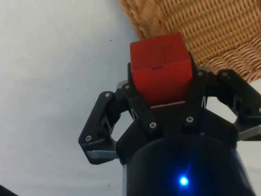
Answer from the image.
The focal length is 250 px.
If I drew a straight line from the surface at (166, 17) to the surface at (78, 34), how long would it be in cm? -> roughly 13.1 centimetres
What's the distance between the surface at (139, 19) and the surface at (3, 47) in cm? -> Close to 22.3 centimetres.
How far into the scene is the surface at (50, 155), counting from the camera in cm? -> 55.8 centimetres from the camera.
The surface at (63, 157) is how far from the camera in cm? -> Its depth is about 56.3 centimetres.
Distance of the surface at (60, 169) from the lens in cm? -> It's 59.2 centimetres away.
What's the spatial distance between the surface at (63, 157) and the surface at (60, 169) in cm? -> Just about 4.9 centimetres.
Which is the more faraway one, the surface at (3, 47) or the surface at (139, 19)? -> The surface at (3, 47) is further.
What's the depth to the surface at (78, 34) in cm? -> Its depth is about 37.3 centimetres.
